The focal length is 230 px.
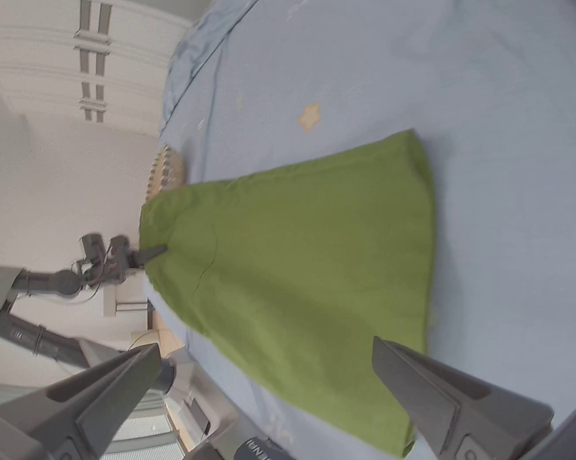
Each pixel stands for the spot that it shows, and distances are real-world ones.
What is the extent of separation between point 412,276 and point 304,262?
0.335ft

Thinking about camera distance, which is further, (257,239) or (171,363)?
(171,363)

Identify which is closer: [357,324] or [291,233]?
[357,324]

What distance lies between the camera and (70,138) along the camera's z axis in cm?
172.9

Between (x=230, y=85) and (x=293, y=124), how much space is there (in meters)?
0.294

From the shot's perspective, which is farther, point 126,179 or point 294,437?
point 126,179

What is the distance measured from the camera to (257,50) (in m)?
0.378

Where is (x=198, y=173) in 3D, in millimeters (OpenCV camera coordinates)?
(-220, -142, 531)

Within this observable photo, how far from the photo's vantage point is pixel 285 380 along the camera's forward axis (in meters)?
0.201

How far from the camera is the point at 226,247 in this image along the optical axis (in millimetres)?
327

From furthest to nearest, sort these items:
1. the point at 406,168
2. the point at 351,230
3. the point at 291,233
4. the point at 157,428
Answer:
the point at 157,428 → the point at 291,233 → the point at 351,230 → the point at 406,168

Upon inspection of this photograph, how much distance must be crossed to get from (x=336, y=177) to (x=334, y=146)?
4.1cm

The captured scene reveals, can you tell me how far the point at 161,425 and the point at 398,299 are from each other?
3.668 metres

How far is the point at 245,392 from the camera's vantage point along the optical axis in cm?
29.8

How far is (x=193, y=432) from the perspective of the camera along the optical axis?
32.8 centimetres

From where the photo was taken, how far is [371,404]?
0.487ft

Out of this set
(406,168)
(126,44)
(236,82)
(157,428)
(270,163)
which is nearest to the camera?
(406,168)

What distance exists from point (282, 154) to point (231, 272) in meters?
0.172

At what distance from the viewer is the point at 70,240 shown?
2318 mm

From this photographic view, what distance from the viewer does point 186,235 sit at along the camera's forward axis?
399 millimetres

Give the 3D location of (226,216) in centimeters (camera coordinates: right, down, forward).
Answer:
(-9.3, -2.1, 33.9)

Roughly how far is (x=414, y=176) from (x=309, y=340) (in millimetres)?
158

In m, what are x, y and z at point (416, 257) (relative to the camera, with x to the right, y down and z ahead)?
(0.092, 0.019, 0.153)
